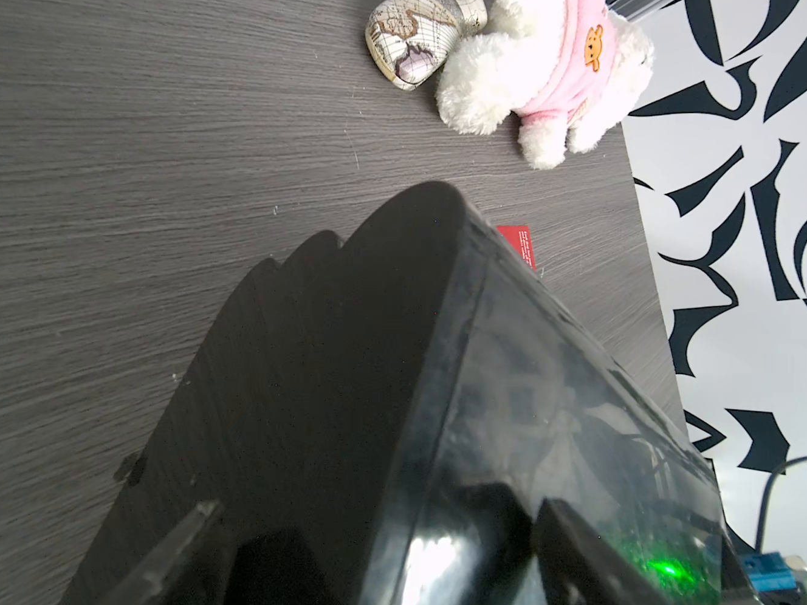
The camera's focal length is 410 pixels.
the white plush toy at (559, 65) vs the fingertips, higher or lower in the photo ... higher
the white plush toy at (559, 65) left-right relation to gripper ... right
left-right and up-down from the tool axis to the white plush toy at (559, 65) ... right by 17.9 cm, up by 9.7 cm
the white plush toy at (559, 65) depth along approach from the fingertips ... 38.2 cm
